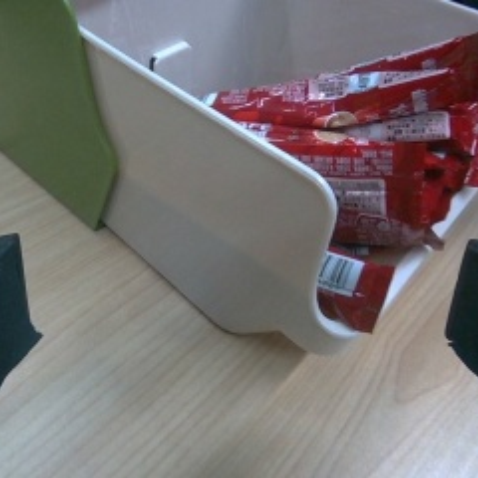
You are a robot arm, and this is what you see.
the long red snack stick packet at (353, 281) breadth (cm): 2.0
